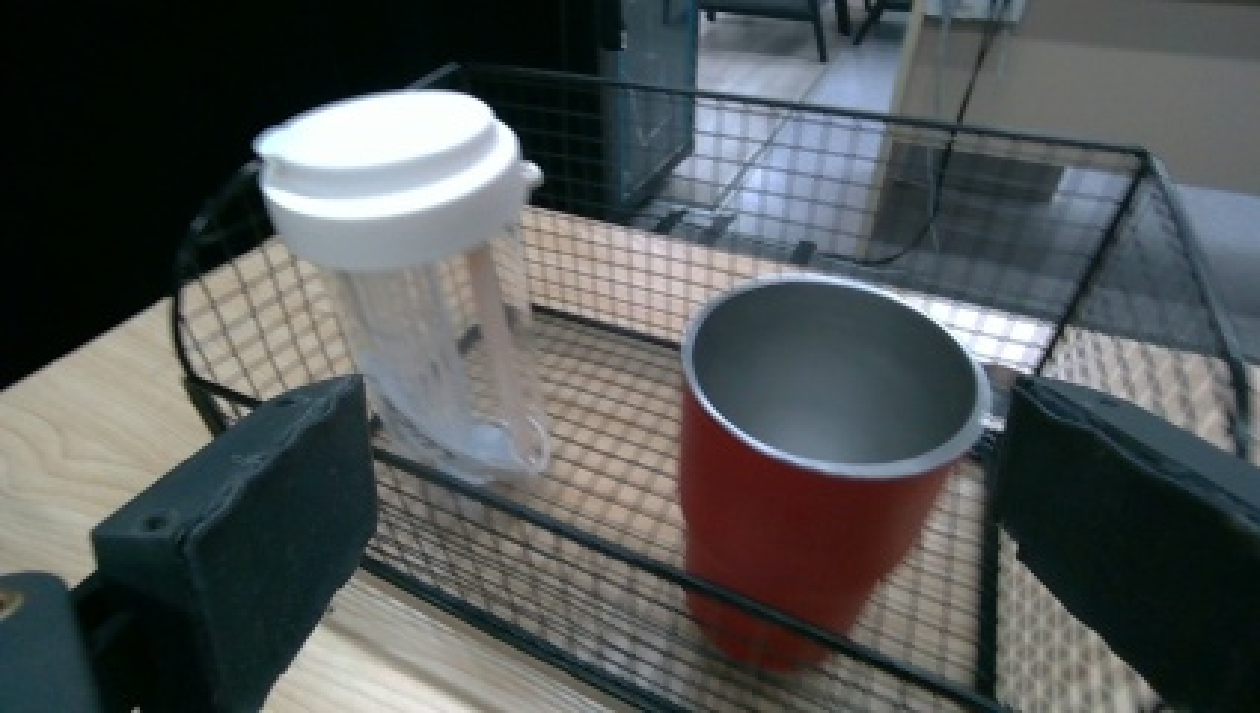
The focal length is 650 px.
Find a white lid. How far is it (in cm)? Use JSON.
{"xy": [396, 179], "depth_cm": 19.6}
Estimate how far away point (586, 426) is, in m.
0.36
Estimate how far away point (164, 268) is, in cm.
108.5
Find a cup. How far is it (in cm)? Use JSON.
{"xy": [836, 390], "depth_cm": 23.8}
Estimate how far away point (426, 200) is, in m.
0.20
